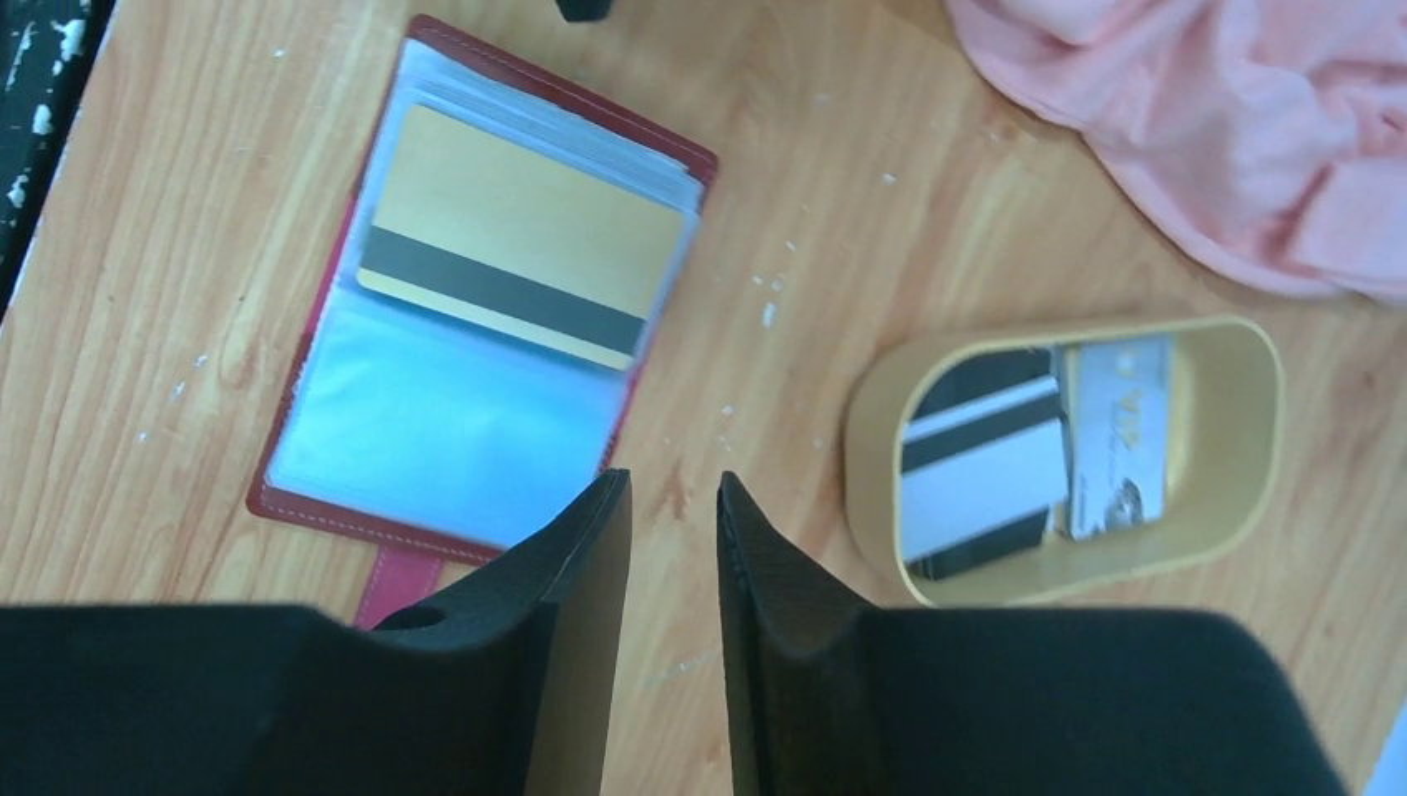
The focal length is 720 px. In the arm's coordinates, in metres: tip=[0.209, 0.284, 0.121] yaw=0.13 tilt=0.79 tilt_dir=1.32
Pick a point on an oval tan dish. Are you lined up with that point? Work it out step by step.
Oval tan dish: at (1228, 373)
Going straight down, the gripper lands at: (578, 411)
Error right in the picture: about 0.285 m
Error up in the picture: about 0.004 m
Picture right, in the arm's axes = (cos(yaw), sin(yaw)) = (cos(0.13), sin(0.13)) = (0.992, 0.130)
Picture up, in the arm's axes = (-sin(yaw), cos(yaw)) = (-0.130, 0.992)
Move = error right * picture right + error up * picture up = 0.285 * (0.992, 0.130) + 0.004 * (-0.130, 0.992) = (0.282, 0.041) m
Target = tip + move = (0.209, 0.284) + (0.282, 0.041) = (0.491, 0.325) m
Distance to move = sqrt(0.282^2 + 0.041^2) = 0.285 m
Lined up (within 0.02 m)? 0.285 >= 0.02, so no
